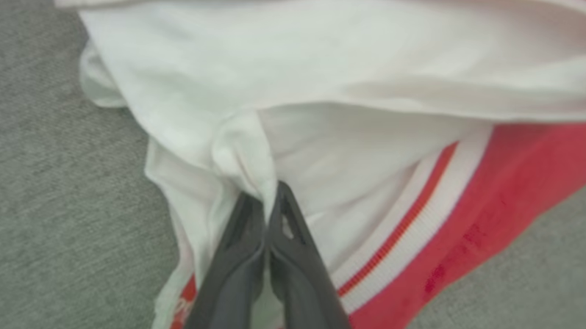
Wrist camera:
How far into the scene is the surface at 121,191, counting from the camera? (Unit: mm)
The depth is 98 millimeters.
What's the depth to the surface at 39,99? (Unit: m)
Looks like 0.095 meters.
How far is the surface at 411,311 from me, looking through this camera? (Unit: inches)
About 4.5 inches from the camera.
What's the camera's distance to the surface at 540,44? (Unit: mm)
It's 114 millimeters away.
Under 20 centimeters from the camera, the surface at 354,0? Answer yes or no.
Yes.
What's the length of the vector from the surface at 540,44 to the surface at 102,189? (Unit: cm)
Looks like 13.6 centimeters.
